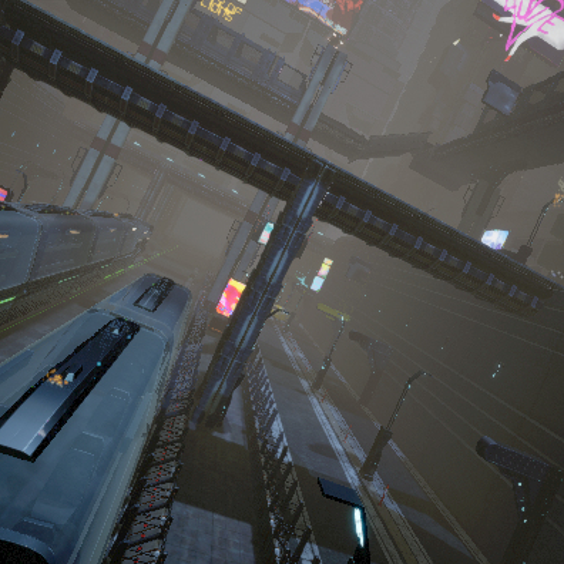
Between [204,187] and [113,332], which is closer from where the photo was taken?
[113,332]

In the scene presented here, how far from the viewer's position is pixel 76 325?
93.4ft

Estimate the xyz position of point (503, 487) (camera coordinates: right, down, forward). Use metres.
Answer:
(9.62, 8.85, 19.29)

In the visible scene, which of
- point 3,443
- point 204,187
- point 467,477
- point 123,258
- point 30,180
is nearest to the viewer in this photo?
point 3,443

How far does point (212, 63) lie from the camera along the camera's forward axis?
4114 cm

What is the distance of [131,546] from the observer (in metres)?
11.2

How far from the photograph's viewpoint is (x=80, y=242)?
89.1 feet

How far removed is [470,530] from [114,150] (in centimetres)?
3734

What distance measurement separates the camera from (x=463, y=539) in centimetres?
1973

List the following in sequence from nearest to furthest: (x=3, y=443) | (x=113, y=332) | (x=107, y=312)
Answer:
(x=3, y=443)
(x=113, y=332)
(x=107, y=312)

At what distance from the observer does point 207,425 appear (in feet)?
64.6

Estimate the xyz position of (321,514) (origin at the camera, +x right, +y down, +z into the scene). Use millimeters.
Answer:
(1499, 8330, 16809)

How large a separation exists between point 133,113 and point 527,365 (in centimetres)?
2064

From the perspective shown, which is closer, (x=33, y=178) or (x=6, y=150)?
(x=6, y=150)

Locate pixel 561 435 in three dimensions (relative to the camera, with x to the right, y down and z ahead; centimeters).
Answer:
(1152, 626, 1796)

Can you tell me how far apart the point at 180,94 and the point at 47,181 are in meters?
54.8

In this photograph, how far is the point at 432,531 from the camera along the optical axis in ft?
62.8

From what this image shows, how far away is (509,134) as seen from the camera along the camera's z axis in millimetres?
32761

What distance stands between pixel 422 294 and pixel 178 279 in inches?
1457

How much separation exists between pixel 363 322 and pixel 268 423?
74.6 feet

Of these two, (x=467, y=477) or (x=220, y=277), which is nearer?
(x=467, y=477)

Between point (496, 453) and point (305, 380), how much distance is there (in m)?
19.2

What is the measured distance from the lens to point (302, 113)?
135 ft
